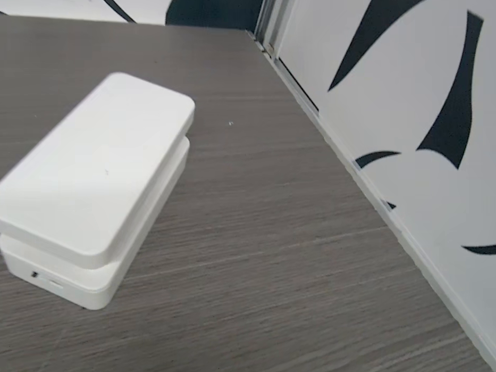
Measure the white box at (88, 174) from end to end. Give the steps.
Real span ≈ 14.6 cm
Edge pixels: (29, 281), (141, 79)
Span in pixels = sqrt((141 - 29)^2 + (281 - 79)^2) = 231 px
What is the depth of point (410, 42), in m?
0.34
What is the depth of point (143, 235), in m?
0.23
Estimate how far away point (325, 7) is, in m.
0.43
